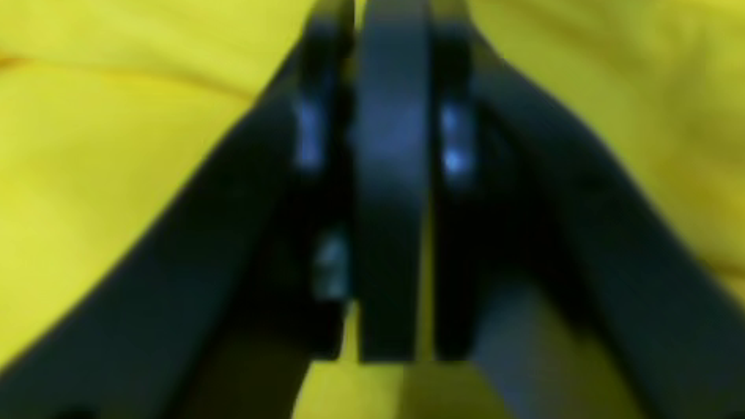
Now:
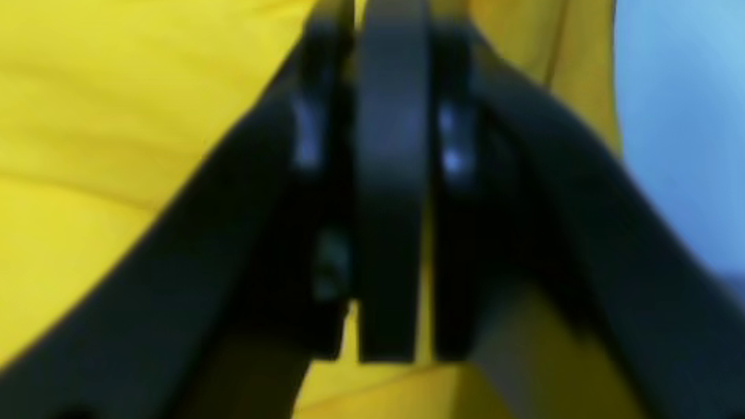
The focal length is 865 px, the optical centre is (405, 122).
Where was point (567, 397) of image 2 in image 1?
on the gripper
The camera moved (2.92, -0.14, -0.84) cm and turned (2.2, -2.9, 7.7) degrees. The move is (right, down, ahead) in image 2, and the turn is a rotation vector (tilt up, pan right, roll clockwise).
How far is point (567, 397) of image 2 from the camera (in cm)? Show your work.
Same point in image 1: it moves with the camera, so can't triangulate
Estimated depth ≈ 7.5 cm
